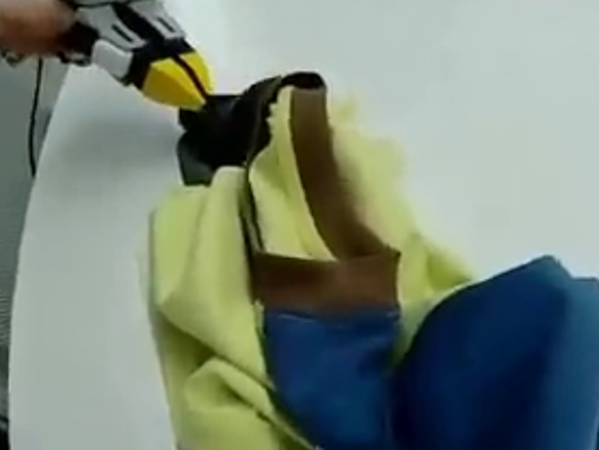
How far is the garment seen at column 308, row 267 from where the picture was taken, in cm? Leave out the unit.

16.5

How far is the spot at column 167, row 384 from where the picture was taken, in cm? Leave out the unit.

18.4

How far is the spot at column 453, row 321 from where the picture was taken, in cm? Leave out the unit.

13.6

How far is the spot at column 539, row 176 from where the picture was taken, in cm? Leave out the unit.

24.9

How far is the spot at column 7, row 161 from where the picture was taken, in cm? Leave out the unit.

37.5

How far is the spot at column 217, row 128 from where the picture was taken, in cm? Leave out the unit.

29.4

